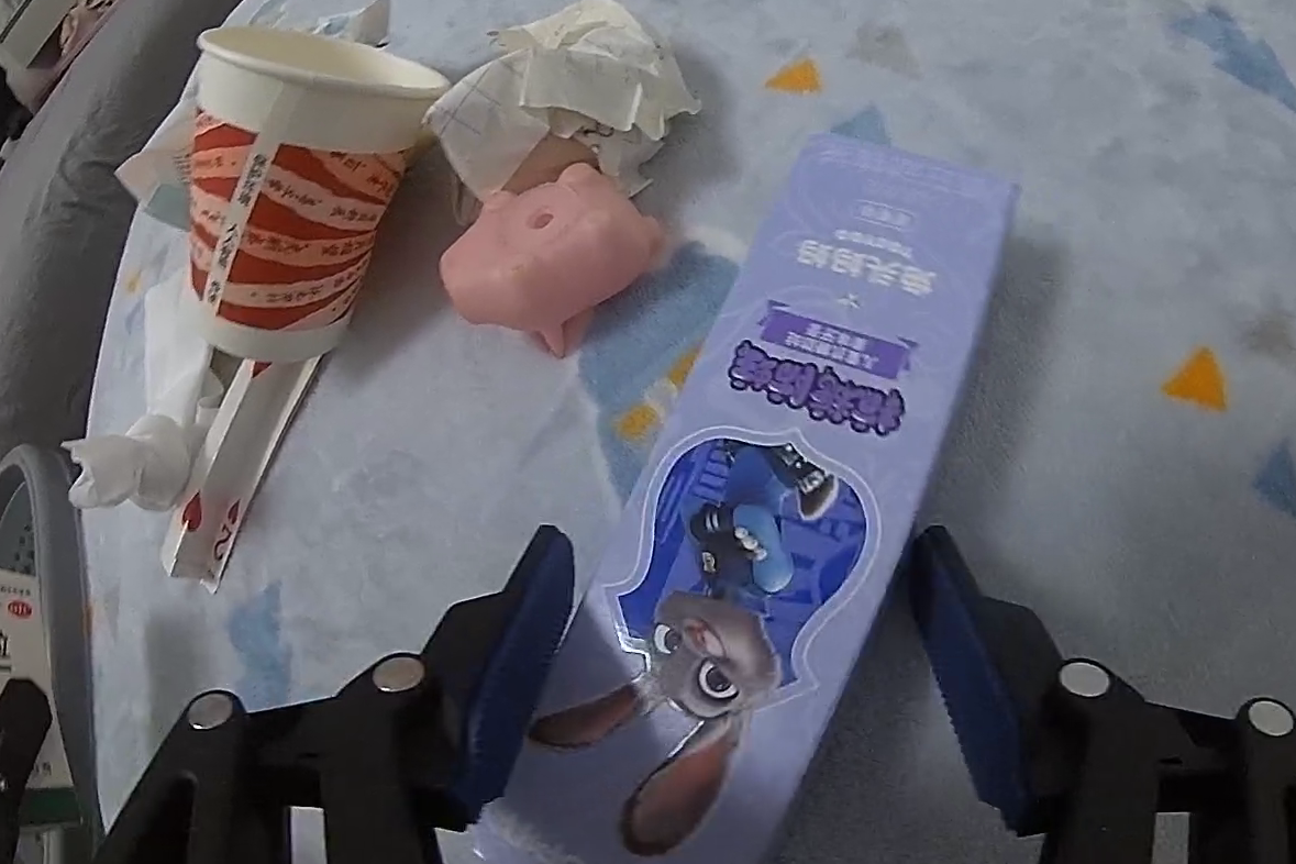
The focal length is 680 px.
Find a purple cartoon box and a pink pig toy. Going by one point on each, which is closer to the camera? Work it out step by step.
Purple cartoon box: at (826, 409), depth ≈ 10.8 cm
Pink pig toy: at (551, 261), depth ≈ 13.9 cm
Comparison: 10.8 < 13.9
Answer: purple cartoon box
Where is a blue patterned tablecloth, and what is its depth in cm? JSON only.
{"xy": [1122, 101], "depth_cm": 15.3}
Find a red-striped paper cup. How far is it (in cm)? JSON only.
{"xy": [298, 211], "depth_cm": 13.1}
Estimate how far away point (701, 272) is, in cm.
16.0
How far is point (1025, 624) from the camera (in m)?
0.086
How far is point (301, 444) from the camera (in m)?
0.170
